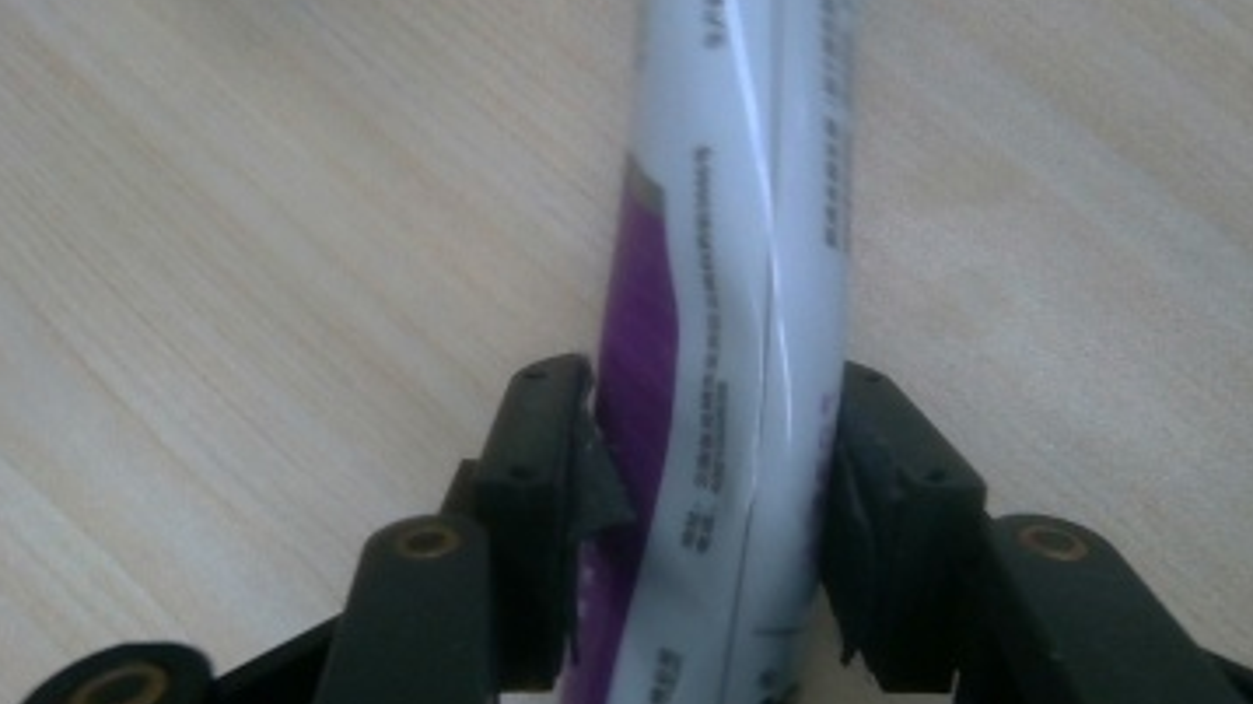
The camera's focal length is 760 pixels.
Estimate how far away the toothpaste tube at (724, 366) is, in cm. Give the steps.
Real size ≈ 2.6 cm
Edges: (600, 353), (836, 378)
Size in the image = √((836 − 600)² + (378 − 353)²) = 237 px
Depth = focal length × real size / size in the image = 760 × 2.6 / 237 = 8.3 cm
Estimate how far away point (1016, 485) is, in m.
0.11
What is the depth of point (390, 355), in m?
0.12
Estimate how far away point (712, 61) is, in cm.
7.8
